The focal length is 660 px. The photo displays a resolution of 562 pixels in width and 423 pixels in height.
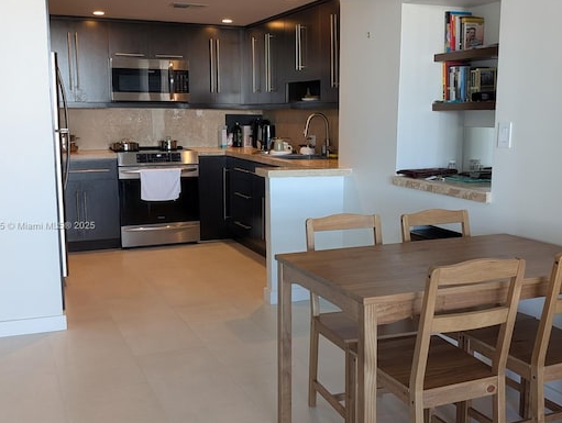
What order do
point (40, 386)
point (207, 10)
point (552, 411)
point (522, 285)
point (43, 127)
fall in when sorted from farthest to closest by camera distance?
point (207, 10), point (43, 127), point (40, 386), point (552, 411), point (522, 285)

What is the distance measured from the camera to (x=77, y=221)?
625 cm

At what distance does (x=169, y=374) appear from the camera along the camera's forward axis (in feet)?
11.1

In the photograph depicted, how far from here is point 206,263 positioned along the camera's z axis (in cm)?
588

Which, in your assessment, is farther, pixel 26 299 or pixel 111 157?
pixel 111 157

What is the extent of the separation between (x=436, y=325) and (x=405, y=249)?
2.42 feet

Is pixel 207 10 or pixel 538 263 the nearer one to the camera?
pixel 538 263

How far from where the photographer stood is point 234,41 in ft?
23.1

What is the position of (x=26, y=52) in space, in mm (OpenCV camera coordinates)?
(-1433, -900, 3829)

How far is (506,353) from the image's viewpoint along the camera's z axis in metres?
2.21

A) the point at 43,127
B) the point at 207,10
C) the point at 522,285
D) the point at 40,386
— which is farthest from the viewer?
the point at 207,10

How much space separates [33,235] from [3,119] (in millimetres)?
692

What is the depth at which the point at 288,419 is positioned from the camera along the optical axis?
8.96 feet

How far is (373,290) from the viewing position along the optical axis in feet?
6.95

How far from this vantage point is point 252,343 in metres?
3.80

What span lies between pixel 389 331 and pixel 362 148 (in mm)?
2068

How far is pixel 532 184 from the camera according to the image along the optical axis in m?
3.02

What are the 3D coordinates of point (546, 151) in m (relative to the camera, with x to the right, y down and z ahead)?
(1.19, -0.27, 2.94)

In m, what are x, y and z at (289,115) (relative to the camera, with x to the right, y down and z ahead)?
(0.09, -1.00, 6.94)

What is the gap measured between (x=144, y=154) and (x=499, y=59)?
4.02 m

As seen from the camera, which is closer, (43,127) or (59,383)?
(59,383)

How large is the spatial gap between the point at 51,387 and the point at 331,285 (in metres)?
1.74

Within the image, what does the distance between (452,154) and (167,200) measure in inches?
126
